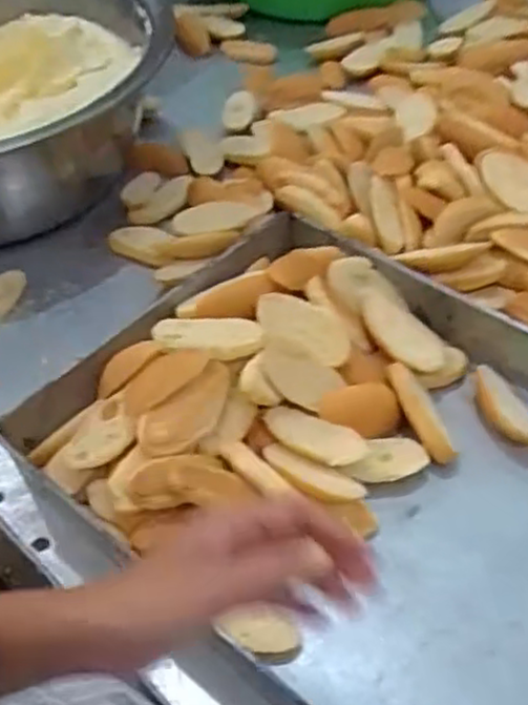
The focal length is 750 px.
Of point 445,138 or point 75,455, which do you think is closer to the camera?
point 75,455

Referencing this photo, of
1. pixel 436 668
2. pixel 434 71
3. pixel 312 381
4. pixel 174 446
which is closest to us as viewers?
pixel 436 668

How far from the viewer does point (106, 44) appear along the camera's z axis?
88.4cm

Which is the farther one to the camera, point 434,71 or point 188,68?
point 188,68

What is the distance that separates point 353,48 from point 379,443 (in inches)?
25.92

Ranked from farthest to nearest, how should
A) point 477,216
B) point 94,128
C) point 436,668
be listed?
point 94,128
point 477,216
point 436,668

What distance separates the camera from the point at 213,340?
2.017ft

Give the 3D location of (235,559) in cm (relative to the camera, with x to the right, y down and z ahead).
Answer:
(-1.4, 10.0, 35.3)

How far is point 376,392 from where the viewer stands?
0.631 m

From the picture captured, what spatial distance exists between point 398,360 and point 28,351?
0.356 m

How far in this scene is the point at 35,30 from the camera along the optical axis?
93.7 cm

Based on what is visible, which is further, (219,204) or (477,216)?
(219,204)

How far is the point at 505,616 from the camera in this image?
0.522 meters

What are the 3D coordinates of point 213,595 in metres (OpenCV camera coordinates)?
(-0.023, 0.114, 0.338)

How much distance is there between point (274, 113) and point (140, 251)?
287 mm

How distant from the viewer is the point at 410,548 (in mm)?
567

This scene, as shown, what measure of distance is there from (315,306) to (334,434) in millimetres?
119

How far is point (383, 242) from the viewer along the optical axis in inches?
28.96

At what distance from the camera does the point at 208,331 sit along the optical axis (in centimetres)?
62.9

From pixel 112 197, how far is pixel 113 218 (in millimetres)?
29

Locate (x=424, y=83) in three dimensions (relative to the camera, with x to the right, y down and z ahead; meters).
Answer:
(0.195, -0.323, 0.991)

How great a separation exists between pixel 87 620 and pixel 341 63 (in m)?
0.885

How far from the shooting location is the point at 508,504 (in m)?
0.588
